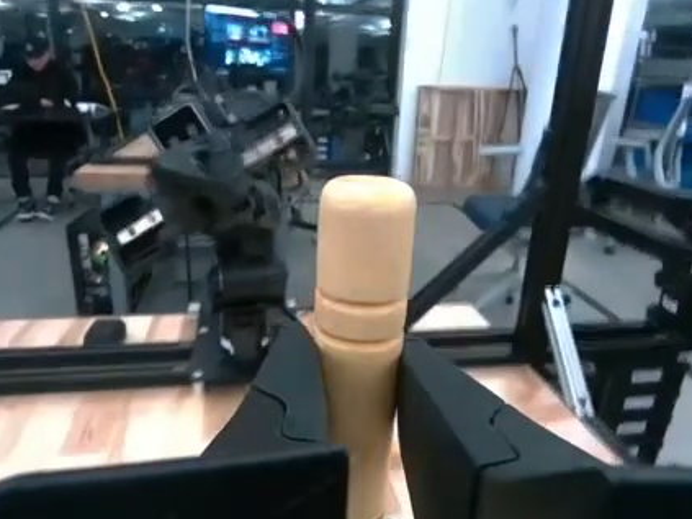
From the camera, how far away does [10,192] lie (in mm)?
4052

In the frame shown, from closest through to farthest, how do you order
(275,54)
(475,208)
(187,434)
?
(187,434)
(475,208)
(275,54)

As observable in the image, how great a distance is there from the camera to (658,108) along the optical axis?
4.193 metres

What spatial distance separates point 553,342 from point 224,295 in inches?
15.40

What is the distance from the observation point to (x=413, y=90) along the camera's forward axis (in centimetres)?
467.8

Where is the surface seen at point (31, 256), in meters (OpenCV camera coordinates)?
(-1.911, -0.019, 3.176)

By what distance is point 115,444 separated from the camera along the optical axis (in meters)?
0.506

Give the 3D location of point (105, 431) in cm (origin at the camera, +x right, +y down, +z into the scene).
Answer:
(-24.2, 17.3, 52.4)

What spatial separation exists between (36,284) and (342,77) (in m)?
2.997

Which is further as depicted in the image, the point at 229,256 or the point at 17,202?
the point at 17,202

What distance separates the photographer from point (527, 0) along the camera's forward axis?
4.392m

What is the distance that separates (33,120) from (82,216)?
175.2cm

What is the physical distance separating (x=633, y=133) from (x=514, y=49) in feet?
4.314

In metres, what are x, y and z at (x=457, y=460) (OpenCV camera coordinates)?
(0.013, 0.024, 0.063)

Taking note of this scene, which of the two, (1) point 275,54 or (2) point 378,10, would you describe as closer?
(1) point 275,54

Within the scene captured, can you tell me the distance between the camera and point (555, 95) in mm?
599

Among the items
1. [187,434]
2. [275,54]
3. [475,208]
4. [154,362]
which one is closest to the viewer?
[187,434]

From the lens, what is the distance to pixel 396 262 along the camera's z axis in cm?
9.0

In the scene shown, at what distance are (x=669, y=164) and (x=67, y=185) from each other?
435.8cm

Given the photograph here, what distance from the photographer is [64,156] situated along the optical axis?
12.468 feet

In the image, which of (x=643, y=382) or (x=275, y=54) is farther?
(x=275, y=54)

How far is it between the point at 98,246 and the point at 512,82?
3730 millimetres

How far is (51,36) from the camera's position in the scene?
381.6 cm
